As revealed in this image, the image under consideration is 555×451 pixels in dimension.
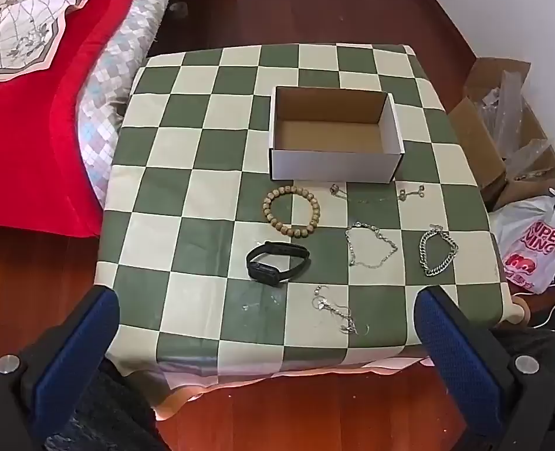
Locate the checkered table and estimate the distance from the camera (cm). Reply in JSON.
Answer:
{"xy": [198, 160], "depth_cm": 51.7}

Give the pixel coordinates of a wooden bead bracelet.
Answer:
(291, 212)

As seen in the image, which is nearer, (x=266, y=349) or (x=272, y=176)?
(x=266, y=349)

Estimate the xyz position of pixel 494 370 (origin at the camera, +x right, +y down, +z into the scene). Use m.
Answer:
(0.053, 0.037, 0.071)

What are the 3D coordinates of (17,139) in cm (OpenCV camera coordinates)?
(-46.8, -14.0, 51.0)

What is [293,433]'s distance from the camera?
71.6 cm

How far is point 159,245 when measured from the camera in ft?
1.498

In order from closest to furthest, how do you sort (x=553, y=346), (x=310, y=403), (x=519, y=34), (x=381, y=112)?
(x=553, y=346) → (x=381, y=112) → (x=310, y=403) → (x=519, y=34)

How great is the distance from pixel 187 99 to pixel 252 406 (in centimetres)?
65.4

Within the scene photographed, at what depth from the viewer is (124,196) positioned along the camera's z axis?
0.488m

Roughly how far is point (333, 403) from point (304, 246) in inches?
19.21

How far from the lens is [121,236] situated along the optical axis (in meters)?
0.460

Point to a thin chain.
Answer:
[382, 199]

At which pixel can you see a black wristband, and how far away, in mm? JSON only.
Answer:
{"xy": [278, 263], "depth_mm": 449}

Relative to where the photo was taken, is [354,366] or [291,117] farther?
[291,117]

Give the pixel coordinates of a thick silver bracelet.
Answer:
(439, 253)

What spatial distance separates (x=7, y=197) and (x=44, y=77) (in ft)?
0.930

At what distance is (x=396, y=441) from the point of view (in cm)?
69.9

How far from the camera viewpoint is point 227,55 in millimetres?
627

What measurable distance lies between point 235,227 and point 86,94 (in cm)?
37.4

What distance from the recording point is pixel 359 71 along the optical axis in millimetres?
609

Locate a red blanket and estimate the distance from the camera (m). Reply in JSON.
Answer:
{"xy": [9, 136], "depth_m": 0.506}

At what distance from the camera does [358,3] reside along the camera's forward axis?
1474 mm
